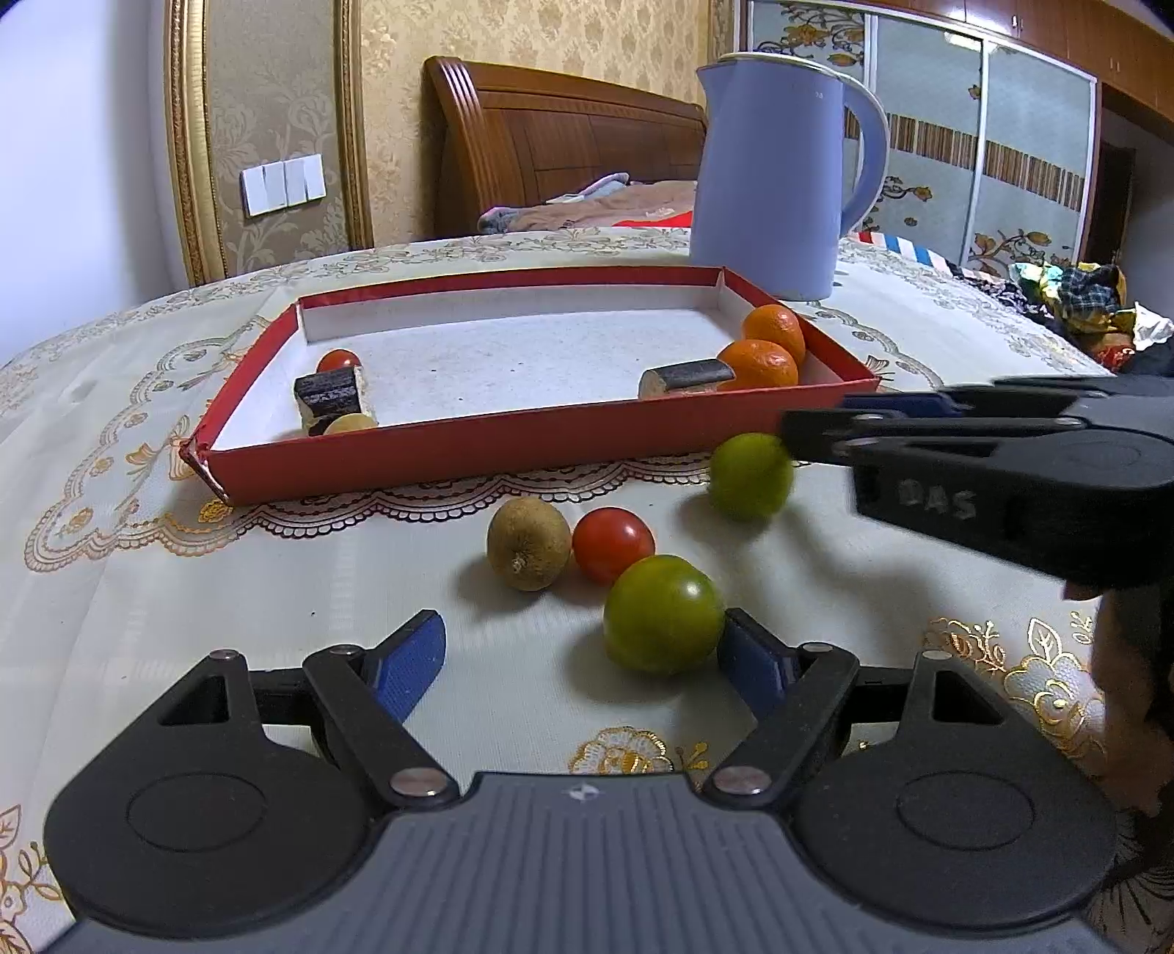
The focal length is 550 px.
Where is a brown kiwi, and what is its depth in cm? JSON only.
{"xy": [527, 541], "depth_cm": 16.7}
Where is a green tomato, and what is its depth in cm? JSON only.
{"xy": [662, 610], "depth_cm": 14.0}
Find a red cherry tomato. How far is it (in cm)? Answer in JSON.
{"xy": [609, 538], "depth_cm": 17.2}
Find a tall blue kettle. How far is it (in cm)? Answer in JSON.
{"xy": [772, 216], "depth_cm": 42.1}
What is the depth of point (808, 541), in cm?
19.8
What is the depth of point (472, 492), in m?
0.219
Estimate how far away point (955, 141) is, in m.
2.235
